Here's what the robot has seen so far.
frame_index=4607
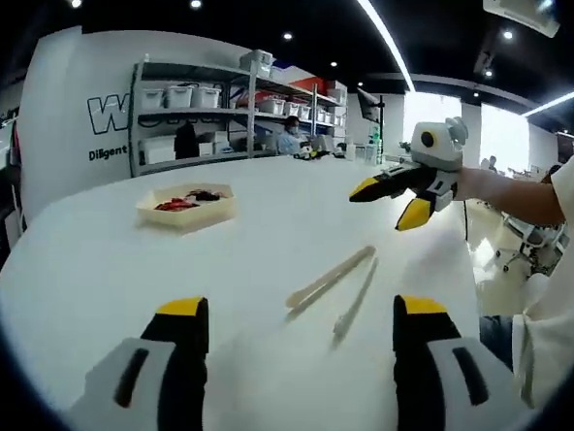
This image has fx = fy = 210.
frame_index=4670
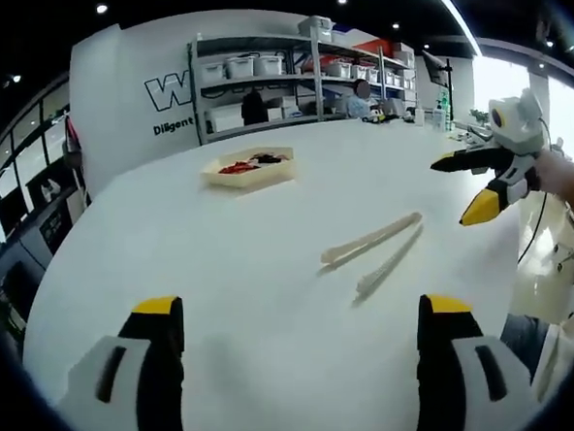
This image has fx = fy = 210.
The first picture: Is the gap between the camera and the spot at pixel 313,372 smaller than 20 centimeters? yes
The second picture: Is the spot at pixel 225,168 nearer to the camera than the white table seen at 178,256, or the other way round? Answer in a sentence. The nearer to the camera, of the white table seen at 178,256 and the spot at pixel 225,168, is the white table seen at 178,256.
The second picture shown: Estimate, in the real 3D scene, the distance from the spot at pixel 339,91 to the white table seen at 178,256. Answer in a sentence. The distance from the spot at pixel 339,91 to the white table seen at 178,256 is 346.8 centimeters.
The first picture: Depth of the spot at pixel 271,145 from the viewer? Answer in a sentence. The camera sees the spot at pixel 271,145 at a depth of 279.2 centimeters.
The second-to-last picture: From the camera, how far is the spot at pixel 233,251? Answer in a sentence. Along the camera's viewing axis, the spot at pixel 233,251 is 25.5 centimeters out.
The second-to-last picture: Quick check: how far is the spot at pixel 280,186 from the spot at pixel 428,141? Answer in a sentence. Measured point to point, the spot at pixel 280,186 and the spot at pixel 428,141 are 42.5 centimeters apart.
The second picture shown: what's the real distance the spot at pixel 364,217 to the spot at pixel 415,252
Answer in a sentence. The actual distance between the spot at pixel 364,217 and the spot at pixel 415,252 is close to 8.4 centimeters.
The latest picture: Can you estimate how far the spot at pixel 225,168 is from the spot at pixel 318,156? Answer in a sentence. The estimated distance from the spot at pixel 225,168 to the spot at pixel 318,156 is 23.4 centimeters.
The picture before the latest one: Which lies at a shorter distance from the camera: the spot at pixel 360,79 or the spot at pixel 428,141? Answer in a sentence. Checking the spot at pixel 360,79 against the spot at pixel 428,141, the one with less depth is the spot at pixel 428,141.
